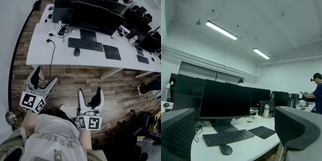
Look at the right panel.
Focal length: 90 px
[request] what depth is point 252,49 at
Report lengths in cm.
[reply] That's 437.4 centimeters.
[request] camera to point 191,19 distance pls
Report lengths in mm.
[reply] The depth is 2437 millimeters.
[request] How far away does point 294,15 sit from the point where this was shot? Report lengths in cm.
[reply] Looks like 198.6 centimeters.
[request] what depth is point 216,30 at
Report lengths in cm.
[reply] Estimated at 310.6 centimeters.
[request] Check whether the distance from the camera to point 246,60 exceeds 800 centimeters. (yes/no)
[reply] no
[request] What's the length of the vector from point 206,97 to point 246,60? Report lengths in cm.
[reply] About 441.8 centimeters, straight-line.
